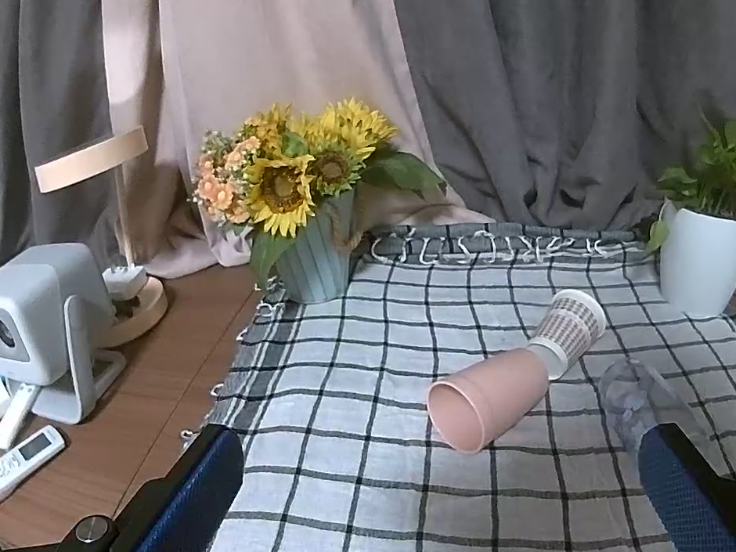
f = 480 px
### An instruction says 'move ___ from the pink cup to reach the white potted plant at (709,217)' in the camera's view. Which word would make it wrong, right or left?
Left

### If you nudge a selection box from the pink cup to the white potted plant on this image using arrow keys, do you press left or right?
Right

